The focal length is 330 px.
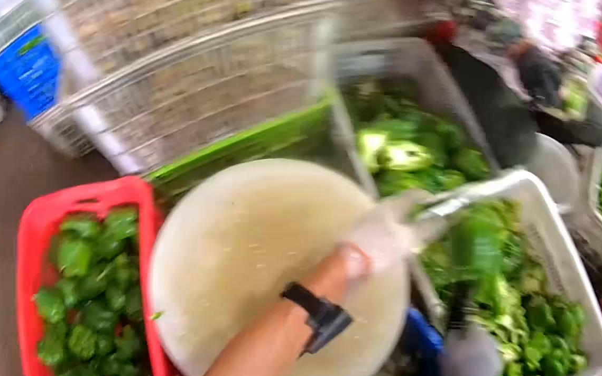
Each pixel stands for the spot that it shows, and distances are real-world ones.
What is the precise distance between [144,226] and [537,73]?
0.839 meters

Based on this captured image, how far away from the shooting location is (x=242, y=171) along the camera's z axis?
638 mm

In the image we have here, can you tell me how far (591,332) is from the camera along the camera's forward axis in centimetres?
49.5

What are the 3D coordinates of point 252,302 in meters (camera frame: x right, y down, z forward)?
(-0.090, 0.200, 0.548)

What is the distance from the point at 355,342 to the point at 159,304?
0.360 meters

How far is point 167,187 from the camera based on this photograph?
0.748 meters

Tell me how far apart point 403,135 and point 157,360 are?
69.5 cm

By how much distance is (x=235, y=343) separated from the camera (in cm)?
28.4

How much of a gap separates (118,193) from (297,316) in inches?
20.49

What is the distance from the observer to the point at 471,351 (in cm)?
35.5

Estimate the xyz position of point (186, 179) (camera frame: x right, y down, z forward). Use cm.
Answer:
(-28.3, -2.5, 76.5)

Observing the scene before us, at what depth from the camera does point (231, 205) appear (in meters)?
0.597

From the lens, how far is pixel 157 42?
427 mm

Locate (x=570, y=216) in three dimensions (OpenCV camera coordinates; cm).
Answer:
(81.3, 7.2, 73.4)

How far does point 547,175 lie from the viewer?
2.692ft

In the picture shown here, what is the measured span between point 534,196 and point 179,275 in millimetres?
806

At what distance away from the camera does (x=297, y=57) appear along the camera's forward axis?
601mm
